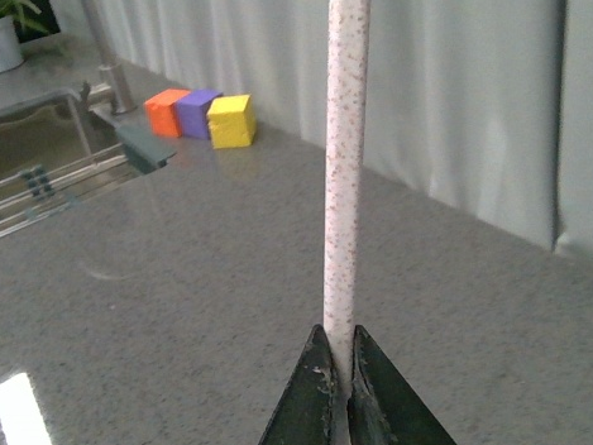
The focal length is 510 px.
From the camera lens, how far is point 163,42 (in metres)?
1.06

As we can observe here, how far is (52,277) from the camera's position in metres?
0.58

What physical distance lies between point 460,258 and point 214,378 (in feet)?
0.89

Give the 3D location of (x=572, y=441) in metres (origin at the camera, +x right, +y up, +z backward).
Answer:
(0.187, -0.149, -0.343)

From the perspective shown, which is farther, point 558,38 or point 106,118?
point 106,118

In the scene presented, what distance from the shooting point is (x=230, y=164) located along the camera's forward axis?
2.461 feet

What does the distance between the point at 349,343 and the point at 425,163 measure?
0.55m

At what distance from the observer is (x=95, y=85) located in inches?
37.82

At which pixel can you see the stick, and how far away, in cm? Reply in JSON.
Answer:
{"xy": [343, 147], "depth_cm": 8.0}

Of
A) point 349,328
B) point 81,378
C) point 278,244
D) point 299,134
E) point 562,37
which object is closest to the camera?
point 349,328

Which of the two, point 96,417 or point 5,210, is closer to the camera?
point 96,417

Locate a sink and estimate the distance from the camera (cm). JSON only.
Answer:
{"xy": [18, 177], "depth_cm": 83.9}

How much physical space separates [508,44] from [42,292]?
0.54 meters

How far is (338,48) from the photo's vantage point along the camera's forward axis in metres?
0.08

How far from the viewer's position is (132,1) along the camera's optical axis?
1.10 m

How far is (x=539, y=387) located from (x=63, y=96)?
1.16 m

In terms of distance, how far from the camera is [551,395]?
1.225 feet

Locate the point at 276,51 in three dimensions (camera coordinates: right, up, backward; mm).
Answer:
(-31, 257, -755)

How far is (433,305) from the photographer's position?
18.33 inches
